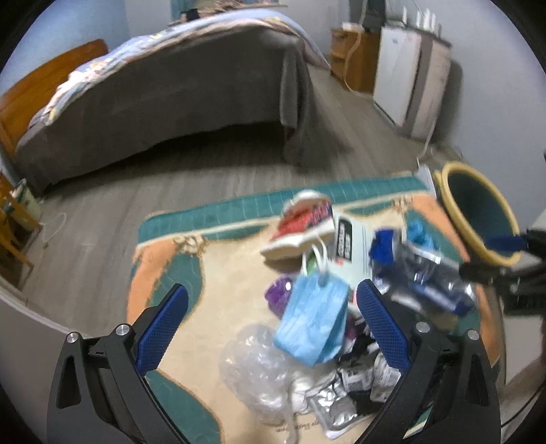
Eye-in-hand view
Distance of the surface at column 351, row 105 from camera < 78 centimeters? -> no
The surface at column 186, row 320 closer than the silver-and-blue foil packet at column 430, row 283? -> no
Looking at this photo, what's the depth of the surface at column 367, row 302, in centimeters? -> approximately 9.4 centimeters
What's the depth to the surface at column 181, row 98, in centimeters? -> approximately 56.9 centimeters
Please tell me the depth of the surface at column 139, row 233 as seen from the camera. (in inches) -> approximately 11.7 inches
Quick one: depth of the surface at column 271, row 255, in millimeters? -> approximately 250 millimeters
